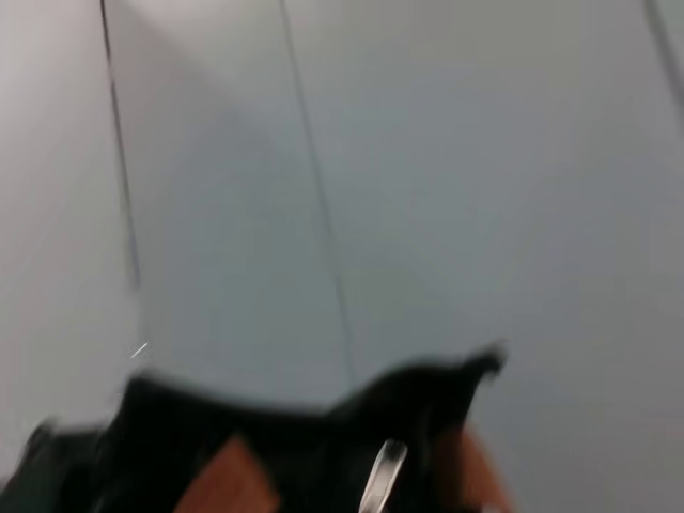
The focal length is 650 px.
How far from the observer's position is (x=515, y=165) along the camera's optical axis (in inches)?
25.06

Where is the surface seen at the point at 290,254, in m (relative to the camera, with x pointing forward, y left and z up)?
(0.818, 0.075, 0.004)

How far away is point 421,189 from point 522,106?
134mm

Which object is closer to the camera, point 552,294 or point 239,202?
point 552,294

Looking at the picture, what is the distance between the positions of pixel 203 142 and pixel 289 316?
0.286m

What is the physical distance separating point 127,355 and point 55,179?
0.279 meters

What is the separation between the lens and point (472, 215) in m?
0.660

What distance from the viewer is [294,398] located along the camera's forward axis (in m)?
0.798

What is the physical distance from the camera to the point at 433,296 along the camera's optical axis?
0.682m

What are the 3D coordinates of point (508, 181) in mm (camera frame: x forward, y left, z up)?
(640, -157, 76)

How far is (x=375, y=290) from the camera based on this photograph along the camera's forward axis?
73.4 cm

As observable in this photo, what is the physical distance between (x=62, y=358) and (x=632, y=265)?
727 mm

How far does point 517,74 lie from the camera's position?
0.643 metres

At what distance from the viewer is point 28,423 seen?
83.6 cm

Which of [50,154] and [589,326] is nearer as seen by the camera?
[589,326]

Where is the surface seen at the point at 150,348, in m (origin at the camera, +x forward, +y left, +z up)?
(0.965, 0.295, -0.135)

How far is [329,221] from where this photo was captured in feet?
2.565

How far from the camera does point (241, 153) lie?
871 mm

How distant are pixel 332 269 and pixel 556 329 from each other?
28.2 centimetres

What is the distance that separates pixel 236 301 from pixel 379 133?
30.2 cm

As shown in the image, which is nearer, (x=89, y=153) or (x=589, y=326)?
(x=589, y=326)
